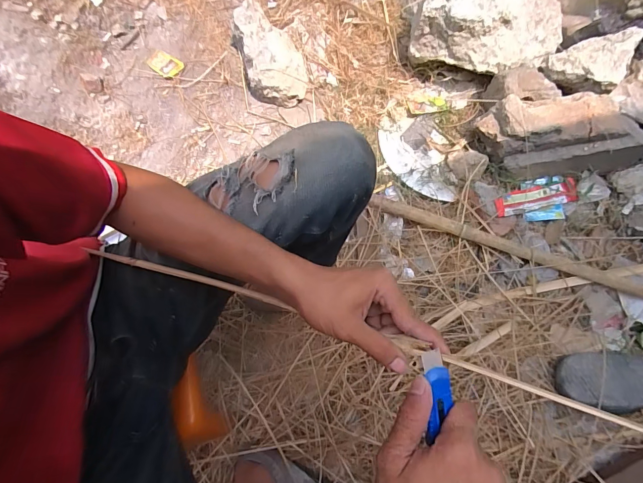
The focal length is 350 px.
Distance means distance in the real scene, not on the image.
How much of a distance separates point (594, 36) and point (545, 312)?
67.9cm

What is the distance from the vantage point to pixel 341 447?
0.700 metres

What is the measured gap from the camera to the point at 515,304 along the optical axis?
0.801m

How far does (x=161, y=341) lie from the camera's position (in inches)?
20.22

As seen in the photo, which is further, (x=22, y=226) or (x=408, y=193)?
(x=408, y=193)

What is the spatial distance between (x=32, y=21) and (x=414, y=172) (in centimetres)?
119.6

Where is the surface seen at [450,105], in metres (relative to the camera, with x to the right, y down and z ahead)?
(0.353, -0.373, 0.965)

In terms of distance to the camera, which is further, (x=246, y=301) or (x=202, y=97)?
(x=202, y=97)

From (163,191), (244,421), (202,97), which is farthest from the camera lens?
(202,97)

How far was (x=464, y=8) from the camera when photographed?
82.5 cm

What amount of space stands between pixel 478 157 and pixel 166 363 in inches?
32.08

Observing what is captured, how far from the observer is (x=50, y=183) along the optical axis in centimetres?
28.7

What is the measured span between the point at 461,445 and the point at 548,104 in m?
0.852

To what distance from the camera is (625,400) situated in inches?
26.06

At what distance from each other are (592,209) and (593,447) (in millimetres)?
518

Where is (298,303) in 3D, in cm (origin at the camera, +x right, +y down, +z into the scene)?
(-2.2, 5.7, 32.5)

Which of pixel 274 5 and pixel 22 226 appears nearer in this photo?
pixel 22 226

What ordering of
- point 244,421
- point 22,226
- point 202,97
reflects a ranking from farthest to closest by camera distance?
1. point 202,97
2. point 244,421
3. point 22,226

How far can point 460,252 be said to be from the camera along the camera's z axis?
32.89 inches

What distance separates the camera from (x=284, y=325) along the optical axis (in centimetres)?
79.9

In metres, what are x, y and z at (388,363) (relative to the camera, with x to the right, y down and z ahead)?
(0.059, 0.107, 0.309)

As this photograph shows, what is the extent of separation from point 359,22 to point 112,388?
110.7 centimetres

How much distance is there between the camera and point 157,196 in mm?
373
